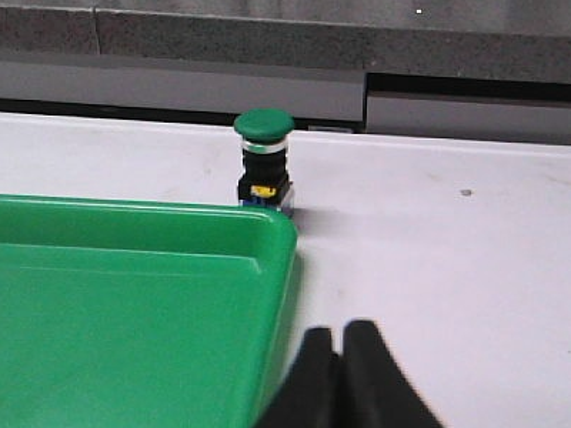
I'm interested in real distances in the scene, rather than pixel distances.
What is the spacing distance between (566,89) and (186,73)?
320mm

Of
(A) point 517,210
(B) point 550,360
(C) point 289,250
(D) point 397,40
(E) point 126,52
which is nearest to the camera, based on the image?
(B) point 550,360

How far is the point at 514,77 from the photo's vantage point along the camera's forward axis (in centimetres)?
54.7

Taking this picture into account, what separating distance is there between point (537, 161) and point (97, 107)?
38.6 centimetres

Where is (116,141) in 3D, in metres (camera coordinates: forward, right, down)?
(0.596, -0.140, -0.060)

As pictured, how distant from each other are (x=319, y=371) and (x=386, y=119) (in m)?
0.523

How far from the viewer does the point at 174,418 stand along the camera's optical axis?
0.338 meters

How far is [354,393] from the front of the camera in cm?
9.1

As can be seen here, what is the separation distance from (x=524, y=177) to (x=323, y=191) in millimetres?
158

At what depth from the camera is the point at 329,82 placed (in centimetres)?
59.2

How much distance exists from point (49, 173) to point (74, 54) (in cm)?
11.6

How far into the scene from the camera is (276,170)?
1.475 ft

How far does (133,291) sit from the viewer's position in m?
0.420

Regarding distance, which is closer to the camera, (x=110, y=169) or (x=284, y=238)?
(x=284, y=238)

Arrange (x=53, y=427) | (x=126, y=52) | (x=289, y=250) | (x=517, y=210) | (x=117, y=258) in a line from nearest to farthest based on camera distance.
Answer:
1. (x=53, y=427)
2. (x=289, y=250)
3. (x=117, y=258)
4. (x=517, y=210)
5. (x=126, y=52)

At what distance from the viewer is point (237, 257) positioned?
44.5 cm

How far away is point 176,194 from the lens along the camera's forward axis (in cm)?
51.8

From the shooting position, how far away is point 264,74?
597mm

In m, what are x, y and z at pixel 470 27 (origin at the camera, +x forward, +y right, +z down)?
(0.541, 0.145, -0.147)

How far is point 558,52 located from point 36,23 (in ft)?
1.385

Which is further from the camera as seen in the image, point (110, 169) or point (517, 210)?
point (110, 169)

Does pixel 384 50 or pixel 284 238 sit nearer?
pixel 284 238

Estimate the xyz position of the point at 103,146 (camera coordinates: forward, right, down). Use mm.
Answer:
(588, -149, -56)
